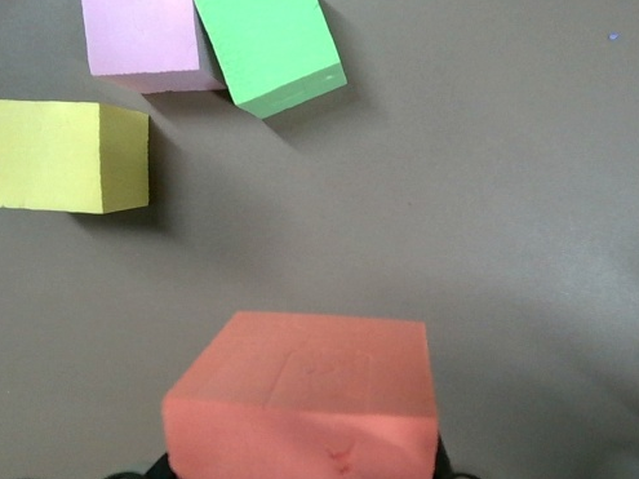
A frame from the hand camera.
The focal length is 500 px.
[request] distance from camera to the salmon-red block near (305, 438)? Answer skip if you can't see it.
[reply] About 0.109 m.
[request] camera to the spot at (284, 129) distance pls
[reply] Estimated at 0.330 m.
